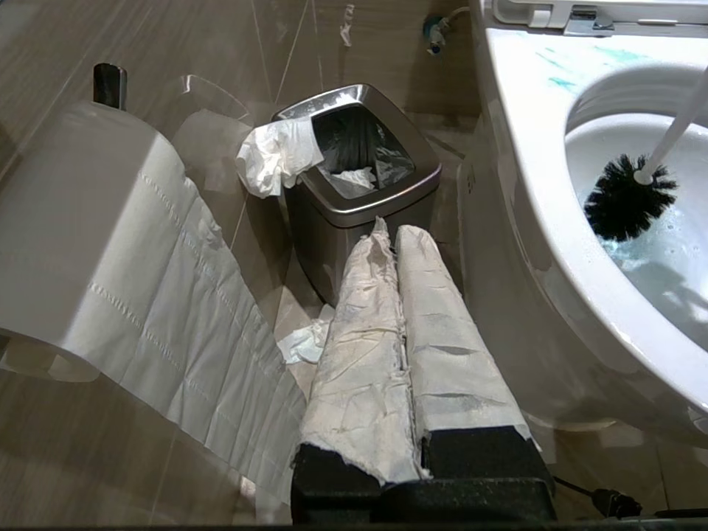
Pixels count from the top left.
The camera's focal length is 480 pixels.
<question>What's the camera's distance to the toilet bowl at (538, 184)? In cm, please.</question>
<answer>About 45.2 cm</answer>
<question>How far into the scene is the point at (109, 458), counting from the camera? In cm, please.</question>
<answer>About 35.6 cm</answer>
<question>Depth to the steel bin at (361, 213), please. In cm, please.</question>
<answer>About 60.4 cm</answer>
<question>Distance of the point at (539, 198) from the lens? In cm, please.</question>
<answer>About 44.2 cm</answer>
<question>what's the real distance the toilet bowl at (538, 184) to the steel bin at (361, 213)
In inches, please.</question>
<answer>About 8.8 in</answer>
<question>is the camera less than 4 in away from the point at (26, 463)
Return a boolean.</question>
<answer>False</answer>
